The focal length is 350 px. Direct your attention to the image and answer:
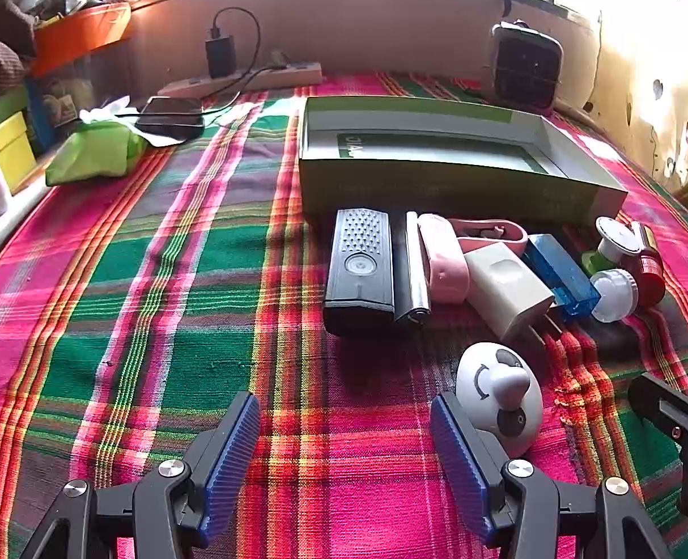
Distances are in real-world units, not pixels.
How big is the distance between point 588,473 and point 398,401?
86 millimetres

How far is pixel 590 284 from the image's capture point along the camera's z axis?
151 millimetres

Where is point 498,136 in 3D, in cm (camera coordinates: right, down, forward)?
(15.7, -15.0, 31.4)

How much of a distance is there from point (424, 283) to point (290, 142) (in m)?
0.212

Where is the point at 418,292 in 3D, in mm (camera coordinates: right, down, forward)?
(30, 5, 138)

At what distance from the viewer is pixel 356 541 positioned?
0.087 m

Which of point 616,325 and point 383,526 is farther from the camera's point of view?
point 616,325

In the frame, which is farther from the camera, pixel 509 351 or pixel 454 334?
pixel 454 334

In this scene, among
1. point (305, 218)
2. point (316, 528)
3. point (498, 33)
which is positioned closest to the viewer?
point (316, 528)

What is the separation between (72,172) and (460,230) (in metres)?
0.329

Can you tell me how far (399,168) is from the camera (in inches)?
7.39

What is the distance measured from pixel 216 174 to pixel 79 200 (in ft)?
0.461

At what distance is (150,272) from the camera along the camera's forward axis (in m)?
0.176

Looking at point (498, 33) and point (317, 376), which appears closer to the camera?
point (317, 376)

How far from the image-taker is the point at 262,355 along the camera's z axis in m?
0.139

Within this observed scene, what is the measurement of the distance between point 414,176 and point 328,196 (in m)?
0.051

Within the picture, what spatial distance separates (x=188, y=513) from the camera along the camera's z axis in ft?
0.189

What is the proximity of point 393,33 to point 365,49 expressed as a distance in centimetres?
6.1

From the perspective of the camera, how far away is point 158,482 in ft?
0.202

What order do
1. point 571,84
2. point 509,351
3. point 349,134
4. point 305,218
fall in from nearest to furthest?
1. point 509,351
2. point 305,218
3. point 349,134
4. point 571,84

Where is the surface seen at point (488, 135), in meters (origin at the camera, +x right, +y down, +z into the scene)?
(0.145, -0.149, 0.313)

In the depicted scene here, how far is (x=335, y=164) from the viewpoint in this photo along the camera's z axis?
0.605 ft

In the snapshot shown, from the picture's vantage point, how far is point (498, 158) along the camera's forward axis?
280 millimetres
